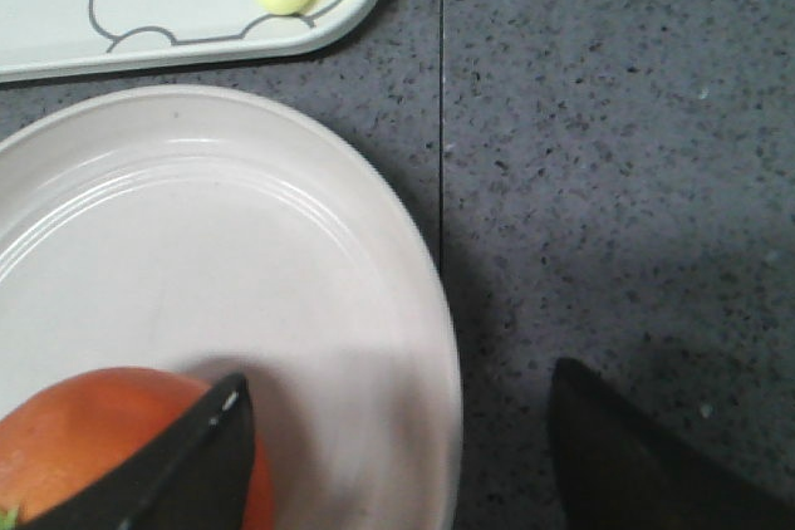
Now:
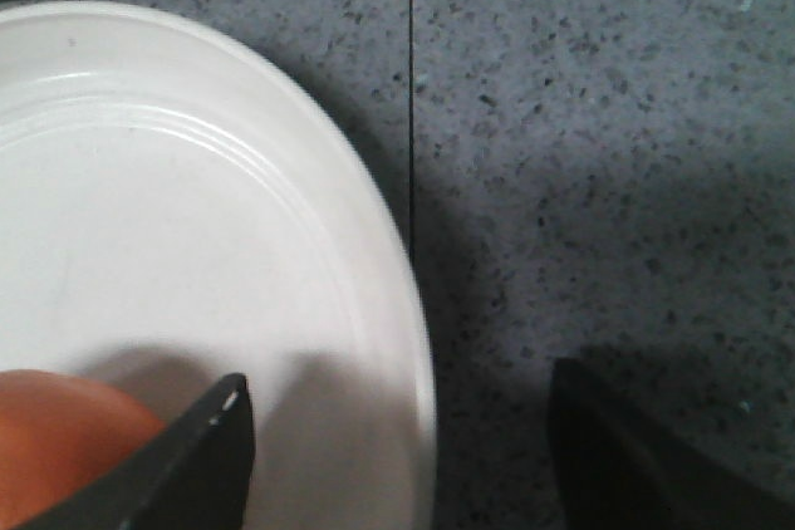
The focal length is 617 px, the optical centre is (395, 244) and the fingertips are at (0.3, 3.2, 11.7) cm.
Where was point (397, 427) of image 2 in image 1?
[430, 418]
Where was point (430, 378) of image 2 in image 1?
[456, 377]
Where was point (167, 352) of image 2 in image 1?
[244, 360]
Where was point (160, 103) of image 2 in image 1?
[241, 163]
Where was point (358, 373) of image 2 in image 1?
[397, 378]
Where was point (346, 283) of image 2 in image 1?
[389, 305]
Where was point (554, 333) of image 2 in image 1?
[554, 349]
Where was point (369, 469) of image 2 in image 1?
[407, 454]
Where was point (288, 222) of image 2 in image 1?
[342, 258]
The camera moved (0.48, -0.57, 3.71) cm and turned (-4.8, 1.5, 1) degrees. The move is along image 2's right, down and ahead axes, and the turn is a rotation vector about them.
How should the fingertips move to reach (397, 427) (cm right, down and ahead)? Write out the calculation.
In image 1: (430, 418)
Lens distortion: small
Corrected for the turn = (430, 418) rotated by (4.8, -1.5, -1) degrees = (416, 363)
Disparity in y = 363 − 427 = -64 px
Pixels from centre = 363 − 244 = 119 px
Depth = (focal length × move down − pixels from centre × move ahead) / disparity = (617 × (-0.57) − 119 × 3.71) / (-64) = (-351.69 − 441.49) / (-64) = -793.18 / (-64) = 12.4 cm
Right of the camera = (x − centre x) × depth / focal length = (397 − 395) × 12.4 / 617 = 0.0 cm
Down from the camera = (y − centre y) × depth / focal length = (427 − 244) × 12.4 / 617 = 3.7 cm
Offset = (right, down, depth) − fingertips = (0.0, 3.7, 12.4) − (0.3, 3.2, 11.7) = (-0.3, 0.5, 0.7) cm
If I closed now, would that point be between the fingertips? maybe
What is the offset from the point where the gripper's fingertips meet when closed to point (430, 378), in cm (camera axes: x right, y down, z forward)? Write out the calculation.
In image 1: (456, 377)
Lens distortion: small
Corrected for the turn = (456, 377) rotated by (4.8, -1.5, -1) degrees = (441, 323)
Disparity in y = 323 − 378 = -55 px
Pixels from centre = 323 − 244 = 79 px
Depth = (focal length × move down − pixels from centre × move ahead) / disparity = (617 × (-0.57) − 79 × 3.71) / (-55) = (-351.69 − 293.09) / (-55) = -644.78 / (-55) = 11.7 cm
Right of the camera = (x − centre x) × depth / focal length = (430 − 395) × 11.7 / 617 = 0.7 cm
Down from the camera = (y − centre y) × depth / focal length = (378 − 244) × 11.7 / 617 = 2.5 cm
Offset = (right, down, depth) − fingertips = (0.7, 2.5, 11.7) − (0.3, 3.2, 11.7) = (0.4, -0.7, 0.0) cm
If I closed now, would that point be between the fingertips? yes
